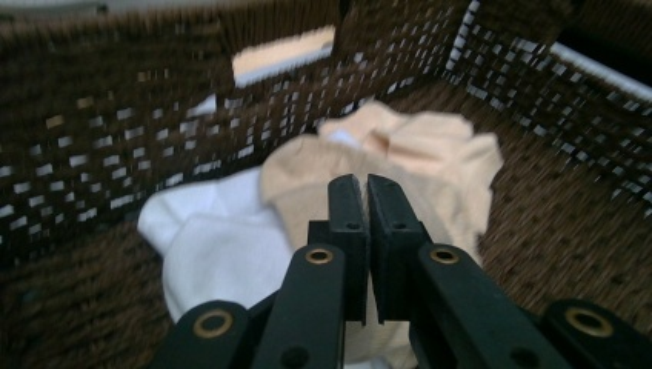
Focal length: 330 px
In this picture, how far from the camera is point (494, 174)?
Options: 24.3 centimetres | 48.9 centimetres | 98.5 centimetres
24.3 centimetres

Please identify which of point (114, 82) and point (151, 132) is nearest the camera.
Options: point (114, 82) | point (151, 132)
point (114, 82)

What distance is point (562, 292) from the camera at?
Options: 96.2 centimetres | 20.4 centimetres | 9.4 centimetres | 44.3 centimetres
20.4 centimetres

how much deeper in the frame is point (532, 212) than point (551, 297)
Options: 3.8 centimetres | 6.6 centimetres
3.8 centimetres

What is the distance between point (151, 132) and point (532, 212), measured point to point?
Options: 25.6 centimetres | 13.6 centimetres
25.6 centimetres

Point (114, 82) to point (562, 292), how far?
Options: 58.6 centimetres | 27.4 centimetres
27.4 centimetres

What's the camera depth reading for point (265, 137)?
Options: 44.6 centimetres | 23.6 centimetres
23.6 centimetres

